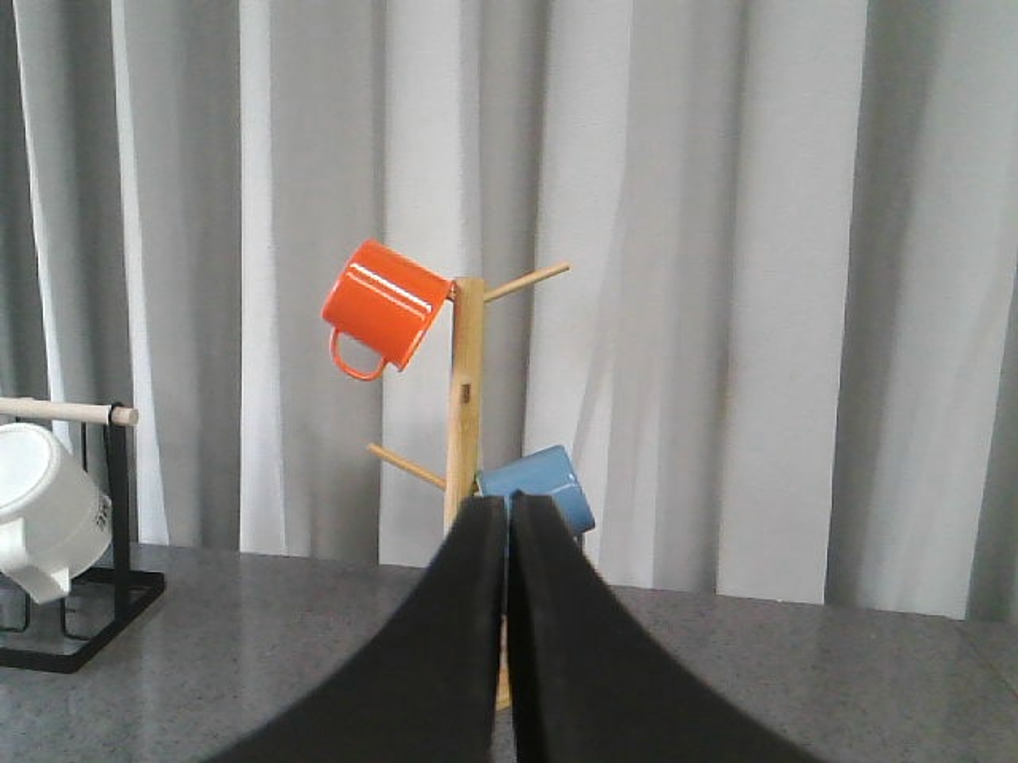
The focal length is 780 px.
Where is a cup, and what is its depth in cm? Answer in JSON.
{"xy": [384, 302], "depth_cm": 49.9}
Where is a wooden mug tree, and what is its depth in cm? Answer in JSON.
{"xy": [471, 294], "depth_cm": 52.1}
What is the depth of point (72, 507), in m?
0.543
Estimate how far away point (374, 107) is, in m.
0.678
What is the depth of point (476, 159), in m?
0.634
